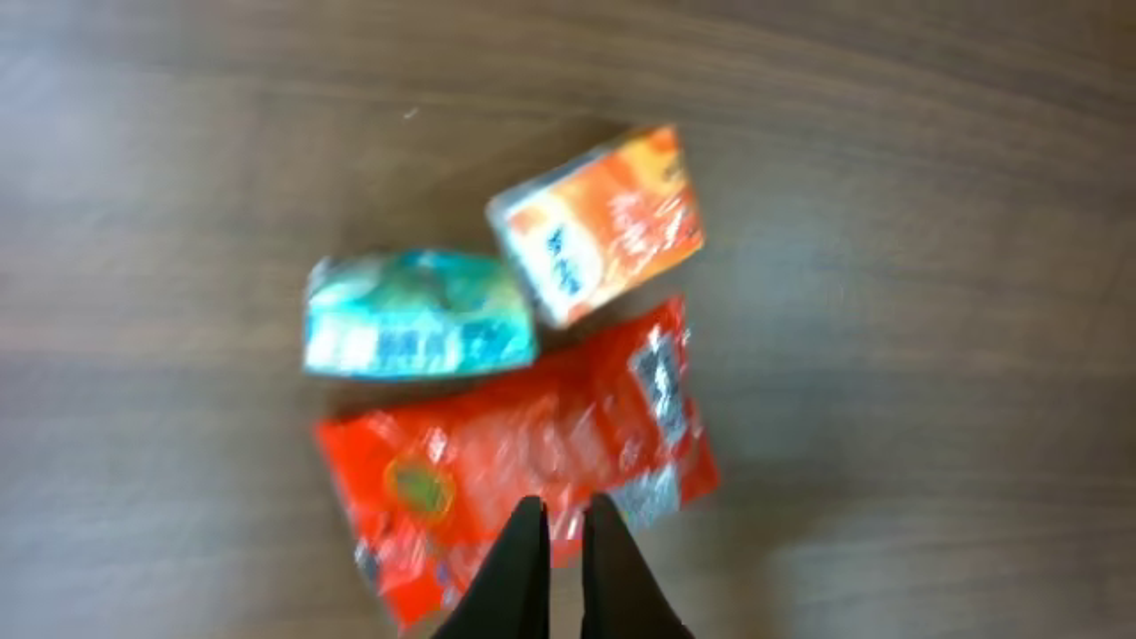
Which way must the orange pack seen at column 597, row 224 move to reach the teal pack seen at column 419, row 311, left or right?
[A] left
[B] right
A
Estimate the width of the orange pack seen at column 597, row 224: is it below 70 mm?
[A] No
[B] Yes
B
